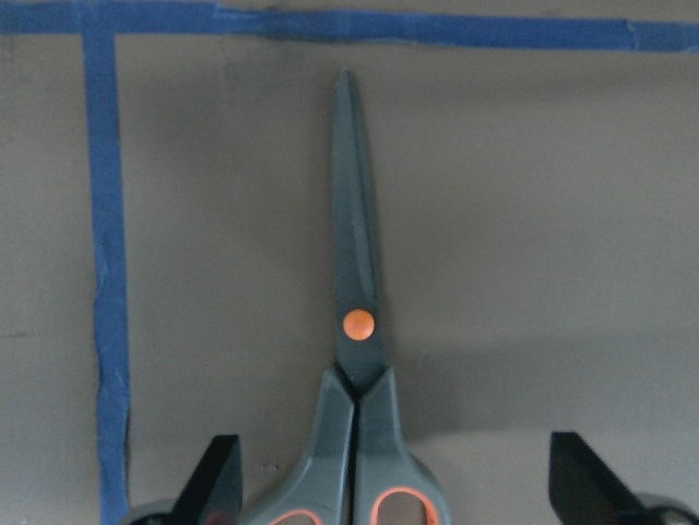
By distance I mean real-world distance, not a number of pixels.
- point (603, 112)–point (531, 473) distance: 5.1in
- distance from camera to point (531, 473): 7.1in
- point (221, 177) z distance from camera: 6.5in
- point (145, 171) depth: 6.4in
- distance camera to point (594, 510): 4.7in
- point (351, 422)–point (594, 510) distance: 3.0in
- camera depth of point (603, 112): 6.7in
- range to point (351, 422): 6.7in
